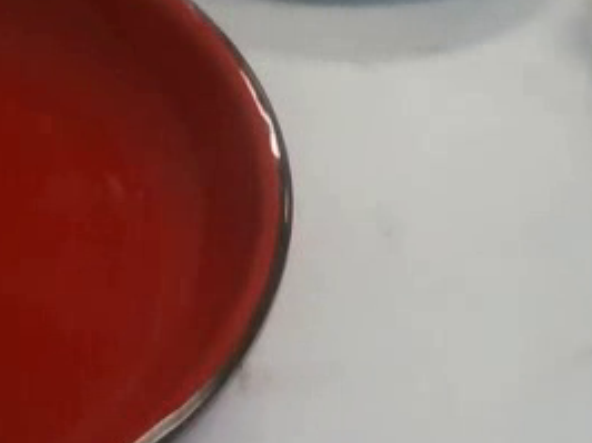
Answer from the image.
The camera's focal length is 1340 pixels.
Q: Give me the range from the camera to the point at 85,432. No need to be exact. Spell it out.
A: thirty-four centimetres
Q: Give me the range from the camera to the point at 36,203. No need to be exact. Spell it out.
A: forty centimetres
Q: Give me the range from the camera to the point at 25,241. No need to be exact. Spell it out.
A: thirty-nine centimetres
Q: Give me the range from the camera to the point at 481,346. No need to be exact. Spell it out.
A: thirty-nine centimetres
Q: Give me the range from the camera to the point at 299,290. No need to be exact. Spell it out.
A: thirty-nine centimetres
